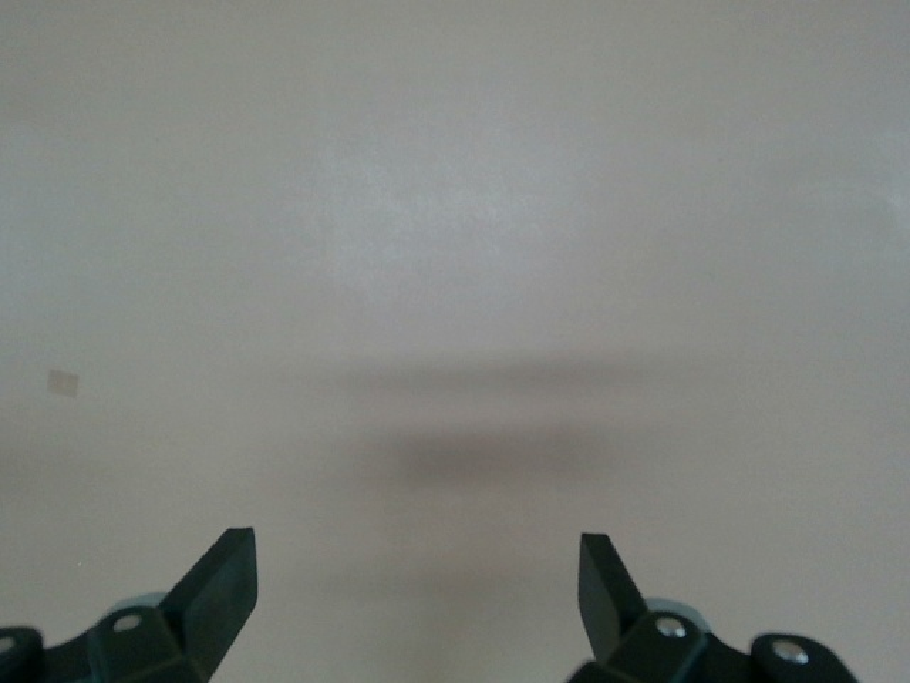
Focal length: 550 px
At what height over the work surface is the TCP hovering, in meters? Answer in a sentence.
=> I'd estimate 0.392 metres.
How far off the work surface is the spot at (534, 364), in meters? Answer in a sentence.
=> It's 0.000 metres up.
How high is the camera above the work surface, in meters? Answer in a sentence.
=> The camera is at 0.547 metres.
